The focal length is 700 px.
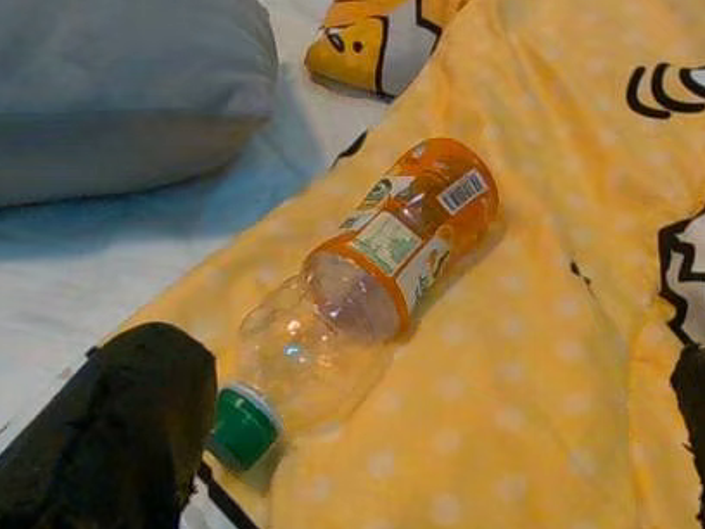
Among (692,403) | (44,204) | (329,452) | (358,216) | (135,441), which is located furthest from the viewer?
(44,204)

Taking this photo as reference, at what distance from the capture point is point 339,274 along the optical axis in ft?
1.028

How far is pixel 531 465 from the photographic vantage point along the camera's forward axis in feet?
0.867

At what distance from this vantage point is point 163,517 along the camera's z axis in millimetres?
81

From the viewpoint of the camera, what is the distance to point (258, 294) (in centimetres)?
35.8

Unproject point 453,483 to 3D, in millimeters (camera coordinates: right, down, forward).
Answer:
(38, 83, 265)

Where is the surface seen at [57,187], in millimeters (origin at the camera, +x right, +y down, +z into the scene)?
(-175, -45, 437)

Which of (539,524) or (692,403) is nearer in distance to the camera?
(692,403)

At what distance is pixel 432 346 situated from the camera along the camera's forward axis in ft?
1.023

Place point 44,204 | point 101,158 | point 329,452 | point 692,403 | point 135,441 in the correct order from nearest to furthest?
point 135,441
point 692,403
point 329,452
point 101,158
point 44,204

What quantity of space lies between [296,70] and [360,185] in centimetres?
26.8

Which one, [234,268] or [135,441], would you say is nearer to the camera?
[135,441]

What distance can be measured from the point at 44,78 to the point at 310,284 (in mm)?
177

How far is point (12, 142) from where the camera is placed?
39.6cm

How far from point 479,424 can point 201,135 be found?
8.89 inches

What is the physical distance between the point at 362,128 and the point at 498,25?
0.127 meters

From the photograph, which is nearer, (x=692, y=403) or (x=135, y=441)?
(x=135, y=441)

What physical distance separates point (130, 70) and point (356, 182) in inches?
5.18

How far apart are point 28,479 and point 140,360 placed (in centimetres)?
2.5

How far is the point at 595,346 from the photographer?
0.987 ft

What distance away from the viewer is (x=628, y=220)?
1.173 ft

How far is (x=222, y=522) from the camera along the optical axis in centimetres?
28.1

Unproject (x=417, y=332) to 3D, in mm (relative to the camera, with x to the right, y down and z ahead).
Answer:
(29, 31, 319)
